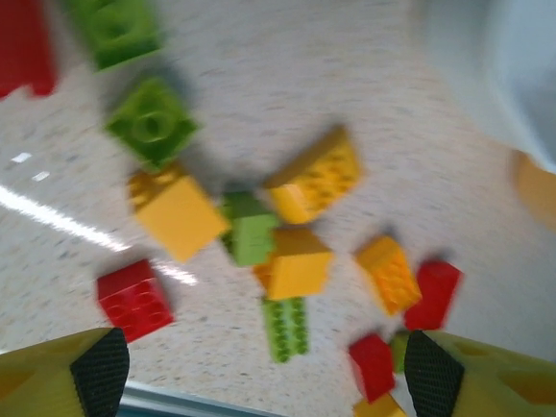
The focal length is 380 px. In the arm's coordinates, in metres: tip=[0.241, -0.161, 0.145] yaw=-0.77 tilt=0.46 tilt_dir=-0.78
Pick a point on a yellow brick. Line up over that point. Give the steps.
Yellow brick: at (172, 207)
Where the gripper would land: (172, 196)
Offset right in the picture ≈ -0.001 m
Offset up in the picture ≈ -0.005 m
Picture right, in the arm's axes = (cos(yaw), sin(yaw)) = (cos(-0.77), sin(-0.77)) = (0.718, -0.696)
Picture up, in the arm's axes = (-sin(yaw), cos(yaw)) = (0.696, 0.718)
Move = offset right × picture right + offset up × picture up = -0.001 × (0.718, -0.696) + (-0.005) × (0.696, 0.718) = (-0.004, -0.003) m
Target = tip + move = (0.241, -0.161) + (-0.004, -0.003) = (0.237, -0.164) m
Distance to move = √((-0.004)² + (-0.003)²) = 0.005 m
Lined up to begin with (within 0.02 m)? 0.005 < 0.02, so yes
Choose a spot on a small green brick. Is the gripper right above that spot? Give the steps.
Small green brick: at (151, 122)
Where the gripper would land: (172, 196)
Offset right in the picture ≈ -0.003 m
Offset up in the picture ≈ 0.033 m
Picture right, in the arm's axes = (cos(yaw), sin(yaw)) = (cos(-0.77), sin(-0.77)) = (0.718, -0.696)
Picture up, in the arm's axes = (-sin(yaw), cos(yaw)) = (0.696, 0.718)
Move = offset right × picture right + offset up × picture up = -0.003 × (0.718, -0.696) + 0.033 × (0.696, 0.718) = (0.021, 0.026) m
Target = tip + move = (0.241, -0.161) + (0.021, 0.026) = (0.262, -0.135) m
Distance to move = √(0.021² + 0.026²) = 0.033 m
Lined up (within 0.02 m)? 0.033 ≥ 0.02, so no
